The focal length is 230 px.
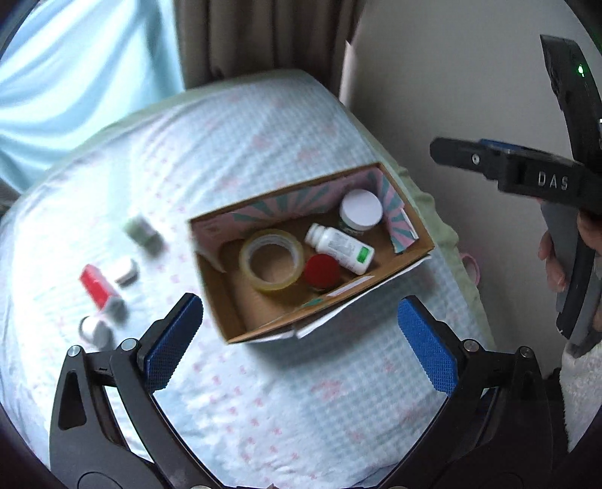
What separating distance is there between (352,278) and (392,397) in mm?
229

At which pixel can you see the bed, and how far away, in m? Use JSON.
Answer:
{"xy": [286, 405], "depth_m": 0.290}

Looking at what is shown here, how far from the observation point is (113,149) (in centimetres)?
46.6

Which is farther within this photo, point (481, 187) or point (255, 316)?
point (481, 187)

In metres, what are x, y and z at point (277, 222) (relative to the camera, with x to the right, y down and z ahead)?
(-0.042, -0.017, 0.397)

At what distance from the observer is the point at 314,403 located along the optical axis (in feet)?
0.965

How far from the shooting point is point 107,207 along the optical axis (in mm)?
392

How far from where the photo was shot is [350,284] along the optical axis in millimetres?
325

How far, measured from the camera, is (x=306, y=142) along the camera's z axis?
1.627 ft

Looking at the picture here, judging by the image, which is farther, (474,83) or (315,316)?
(474,83)

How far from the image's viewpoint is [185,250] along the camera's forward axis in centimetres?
38.2

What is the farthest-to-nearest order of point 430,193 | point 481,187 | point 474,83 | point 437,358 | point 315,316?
point 430,193 → point 481,187 → point 474,83 → point 315,316 → point 437,358

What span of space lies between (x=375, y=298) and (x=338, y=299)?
14.0 centimetres

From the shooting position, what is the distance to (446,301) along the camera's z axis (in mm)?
379

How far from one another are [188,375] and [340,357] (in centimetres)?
25.1

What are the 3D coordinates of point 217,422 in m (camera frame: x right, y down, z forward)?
(-0.137, 0.309, 0.262)

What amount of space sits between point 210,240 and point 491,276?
734mm

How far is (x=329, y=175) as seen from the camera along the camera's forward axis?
1.152ft

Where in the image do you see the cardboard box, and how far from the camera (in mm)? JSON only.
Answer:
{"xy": [410, 259], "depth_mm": 300}
